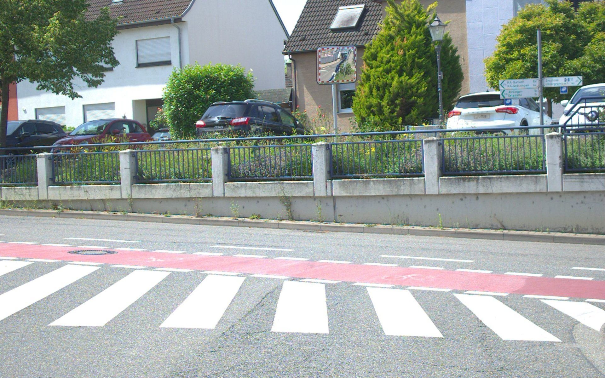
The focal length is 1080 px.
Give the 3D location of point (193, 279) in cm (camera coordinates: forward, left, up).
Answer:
(1354, 134, -117)

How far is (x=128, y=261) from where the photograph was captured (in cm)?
1543

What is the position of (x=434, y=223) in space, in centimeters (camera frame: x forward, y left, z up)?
(2295, -285, -81)

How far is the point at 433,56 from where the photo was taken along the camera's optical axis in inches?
1533

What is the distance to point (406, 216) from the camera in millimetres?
23183

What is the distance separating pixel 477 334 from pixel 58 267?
6.78 meters

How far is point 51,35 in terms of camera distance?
94.9ft

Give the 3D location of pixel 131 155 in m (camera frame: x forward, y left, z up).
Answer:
(26.00, 4.08, 0.72)

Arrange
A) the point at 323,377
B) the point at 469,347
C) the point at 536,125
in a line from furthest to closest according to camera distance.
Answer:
the point at 536,125 → the point at 469,347 → the point at 323,377

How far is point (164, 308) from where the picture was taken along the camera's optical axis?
432 inches

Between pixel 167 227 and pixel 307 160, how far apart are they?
3.63m

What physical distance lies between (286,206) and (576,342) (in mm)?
15361

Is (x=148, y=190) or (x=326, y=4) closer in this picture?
(x=148, y=190)

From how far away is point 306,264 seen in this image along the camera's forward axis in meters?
15.8

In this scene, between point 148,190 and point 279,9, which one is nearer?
point 148,190

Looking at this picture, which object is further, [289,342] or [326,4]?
[326,4]

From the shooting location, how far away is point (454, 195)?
22723mm

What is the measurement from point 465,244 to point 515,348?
1154 cm

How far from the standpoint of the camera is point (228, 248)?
18.1m

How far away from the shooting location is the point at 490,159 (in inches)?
892

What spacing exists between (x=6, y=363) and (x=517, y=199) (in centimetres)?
1578

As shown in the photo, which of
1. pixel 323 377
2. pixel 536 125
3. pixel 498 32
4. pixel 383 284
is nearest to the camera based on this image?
pixel 323 377

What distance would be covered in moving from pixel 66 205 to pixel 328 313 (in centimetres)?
1748
